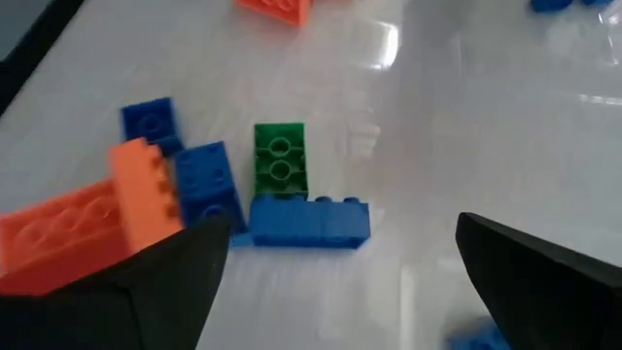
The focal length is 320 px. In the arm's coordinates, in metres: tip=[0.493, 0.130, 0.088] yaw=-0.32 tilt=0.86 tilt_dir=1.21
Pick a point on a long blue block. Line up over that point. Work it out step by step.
Long blue block: at (311, 223)
Going straight down, the gripper lands at: (322, 275)
Gap right in the image ≈ -0.008 m
Gap up in the image ≈ 0.022 m
Image right, in the arm's axes = (cos(yaw), sin(yaw)) = (cos(-0.32), sin(-0.32)) = (0.949, -0.315)
Image up, in the arm's axes = (-sin(yaw), cos(yaw)) = (0.315, 0.949)
Move = gap right × image right + gap up × image up = -0.008 × (0.949, -0.315) + 0.022 × (0.315, 0.949) = (-0.001, 0.023) m
Target = tip + move = (0.493, 0.130) + (-0.001, 0.023) = (0.492, 0.153) m
Distance to move = √((-0.001)² + 0.023²) = 0.023 m
Already lined up (within 0.02 m)? 0.023 ≥ 0.02, so no
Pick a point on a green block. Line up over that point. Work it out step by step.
Green block: at (279, 160)
Going straight down, the gripper lands at: (322, 275)
Gap right in the image ≈ -0.027 m
Gap up in the image ≈ 0.063 m
Image right, in the arm's axes = (cos(yaw), sin(yaw)) = (cos(-0.32), sin(-0.32)) = (0.949, -0.315)
Image up, in the arm's axes = (-sin(yaw), cos(yaw)) = (0.315, 0.949)
Move = gap right × image right + gap up × image up = -0.027 × (0.949, -0.315) + 0.063 × (0.315, 0.949) = (-0.006, 0.068) m
Target = tip + move = (0.493, 0.130) + (-0.006, 0.068) = (0.487, 0.198) m
Distance to move = √((-0.006)² + 0.068²) = 0.068 m
Already lined up (within 0.02 m)? 0.068 ≥ 0.02, so no
